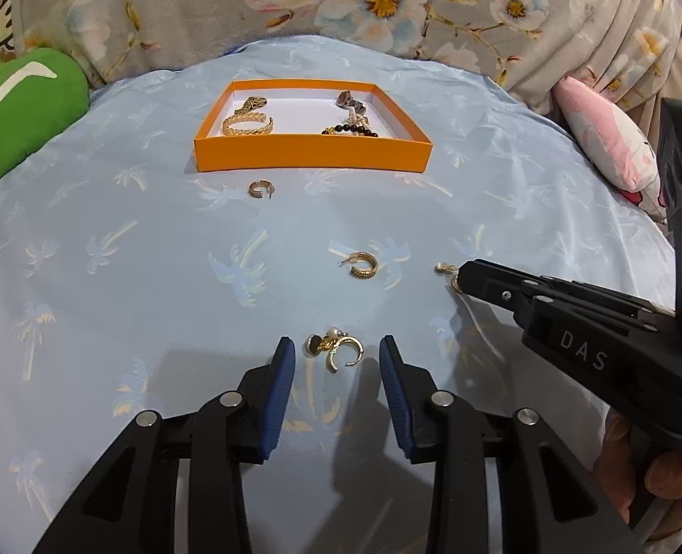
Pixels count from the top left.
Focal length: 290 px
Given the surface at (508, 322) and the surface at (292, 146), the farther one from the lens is the surface at (292, 146).
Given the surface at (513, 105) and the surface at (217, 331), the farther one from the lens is the surface at (513, 105).
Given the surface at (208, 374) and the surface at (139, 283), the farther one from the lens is the surface at (139, 283).
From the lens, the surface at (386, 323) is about 14.9 centimeters away.
